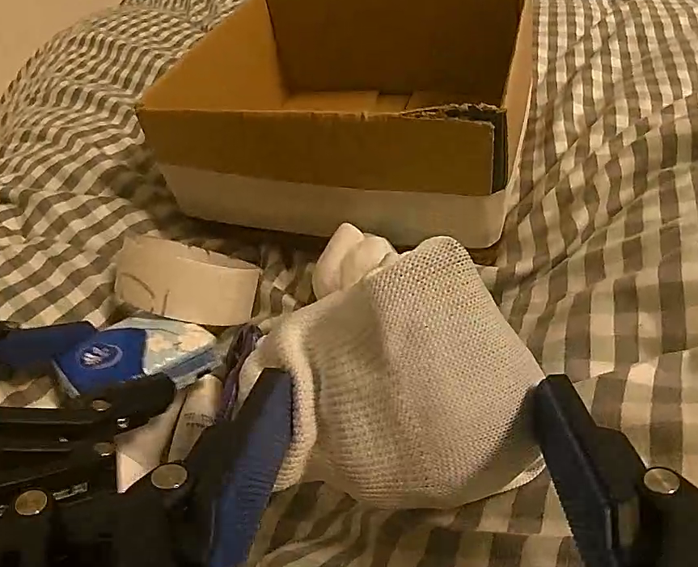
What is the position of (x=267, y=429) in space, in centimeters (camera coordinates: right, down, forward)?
(-1.7, 3.0, 9.9)

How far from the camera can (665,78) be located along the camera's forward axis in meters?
0.301

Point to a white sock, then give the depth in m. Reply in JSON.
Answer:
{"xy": [417, 388], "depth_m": 0.111}

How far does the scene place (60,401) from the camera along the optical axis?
0.226 metres

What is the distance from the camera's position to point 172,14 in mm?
551

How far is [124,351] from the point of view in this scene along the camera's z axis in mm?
222

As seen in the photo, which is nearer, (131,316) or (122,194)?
(131,316)

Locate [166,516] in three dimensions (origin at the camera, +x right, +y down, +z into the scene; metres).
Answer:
(-0.029, 0.036, 0.068)

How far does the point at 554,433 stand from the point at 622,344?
0.088 metres

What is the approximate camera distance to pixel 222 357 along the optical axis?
0.803ft

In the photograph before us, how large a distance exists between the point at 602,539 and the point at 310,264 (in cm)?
25.2

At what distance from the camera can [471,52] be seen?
1.176 feet

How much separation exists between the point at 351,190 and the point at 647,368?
6.83 inches

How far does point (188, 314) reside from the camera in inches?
9.71

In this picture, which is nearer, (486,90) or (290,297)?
(290,297)

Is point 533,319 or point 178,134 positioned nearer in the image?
point 533,319

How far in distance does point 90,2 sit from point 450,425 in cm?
101.2

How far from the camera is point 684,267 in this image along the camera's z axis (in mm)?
164
